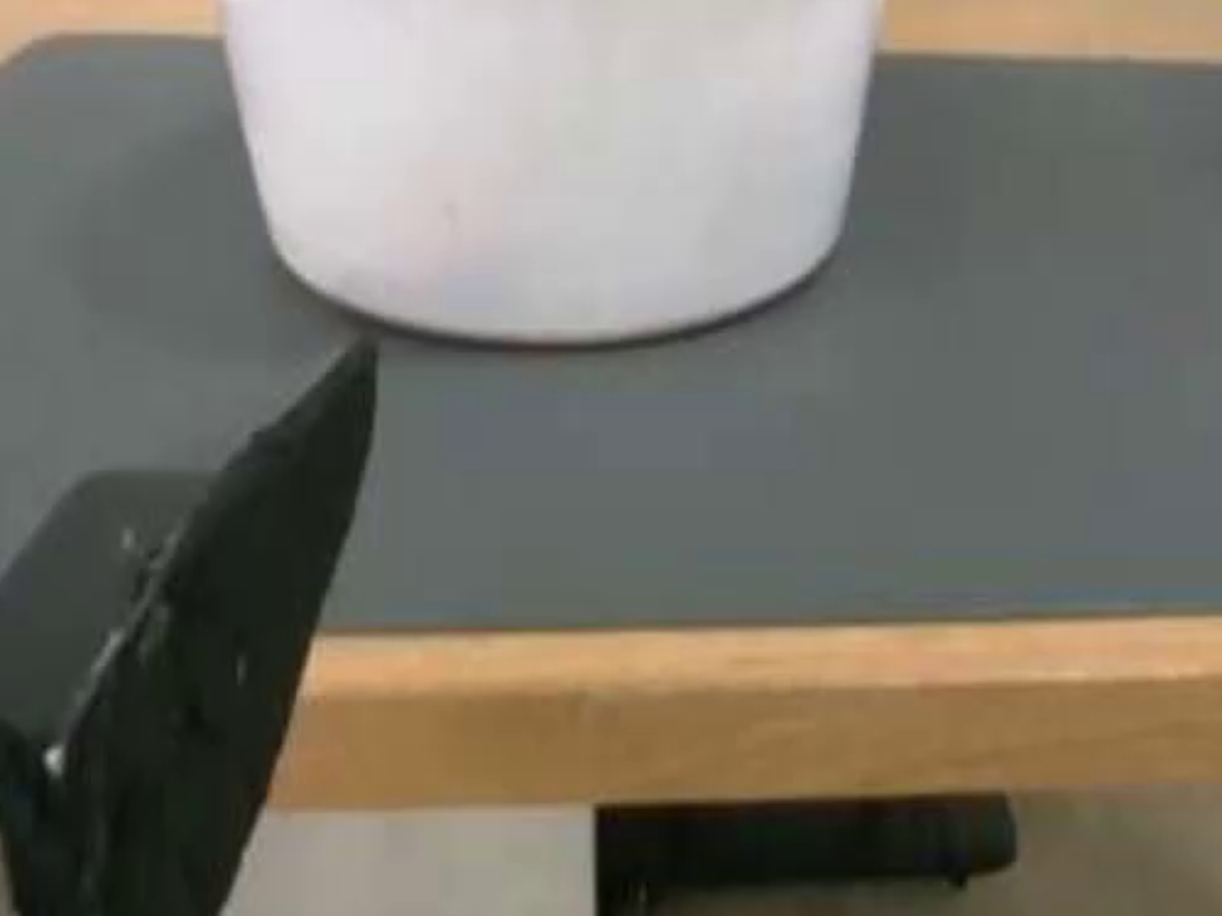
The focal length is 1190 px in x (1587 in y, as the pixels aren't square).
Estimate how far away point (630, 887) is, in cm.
123.6
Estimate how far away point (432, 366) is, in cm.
33.1
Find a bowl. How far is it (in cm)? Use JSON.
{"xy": [542, 106], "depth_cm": 30.5}
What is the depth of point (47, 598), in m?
0.09
